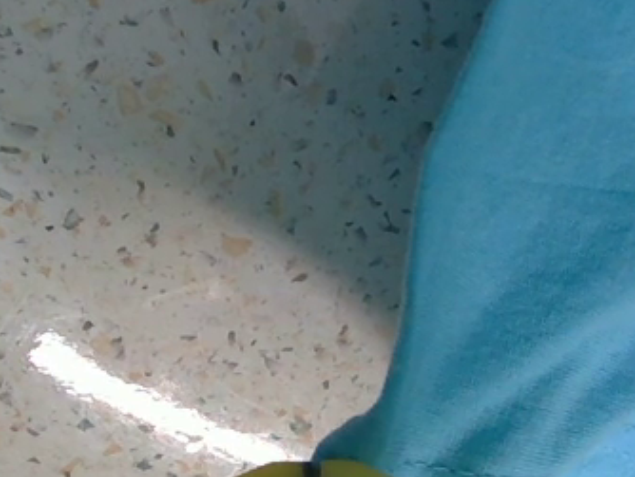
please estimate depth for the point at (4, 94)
Depth: 0.115 m.
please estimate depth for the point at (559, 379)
Depth: 0.143 m.
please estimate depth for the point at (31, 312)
Depth: 0.127 m.
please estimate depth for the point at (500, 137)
Depth: 0.130 m.
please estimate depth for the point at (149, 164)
Depth: 0.123 m.
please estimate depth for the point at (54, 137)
Depth: 0.119 m.
